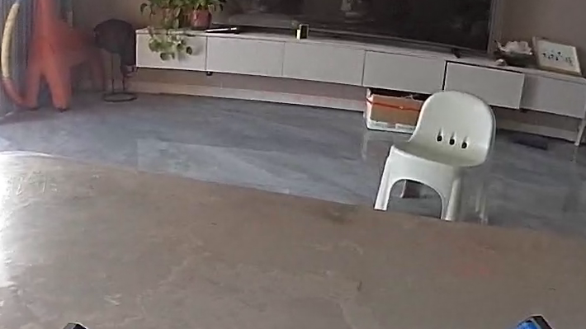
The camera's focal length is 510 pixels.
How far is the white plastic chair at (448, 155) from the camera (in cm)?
167.0
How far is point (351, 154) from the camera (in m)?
2.286
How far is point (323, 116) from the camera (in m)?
2.813
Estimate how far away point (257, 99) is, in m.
2.974
